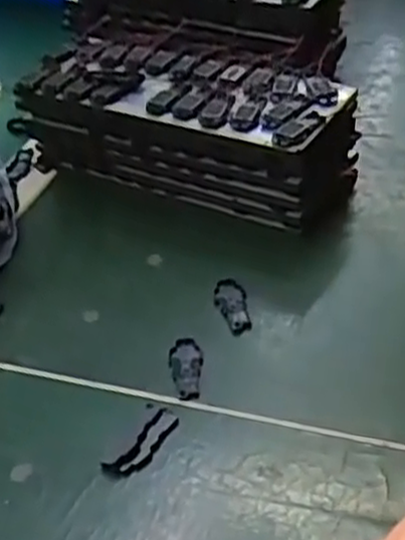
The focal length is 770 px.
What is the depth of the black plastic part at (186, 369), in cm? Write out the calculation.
Edge pixels: (186, 337), (186, 400)
True span ≈ 3.1 cm
Span in the image = 400 - 337 = 63 px
Distance from the camera = focal length × true span / span in the image = 770 × 3.1 / 63 = 37.9 cm
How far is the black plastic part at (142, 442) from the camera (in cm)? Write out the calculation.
Edge pixels: (112, 478), (176, 416)
True span ≈ 4.0 cm
Span in the image = √((176 - 112)² + (478 - 416)²) = 89 px
Distance from the camera = focal length × true span / span in the image = 770 × 4.0 / 89 = 34.6 cm
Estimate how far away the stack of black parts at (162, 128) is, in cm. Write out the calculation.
Edge pixels: (15, 84), (357, 178)
True span ≈ 22.1 cm
Span in the image = √((357 - 15)² + (178 - 84)²) = 355 px
Distance from the camera = focal length × true span / span in the image = 770 × 22.1 / 355 = 47.9 cm
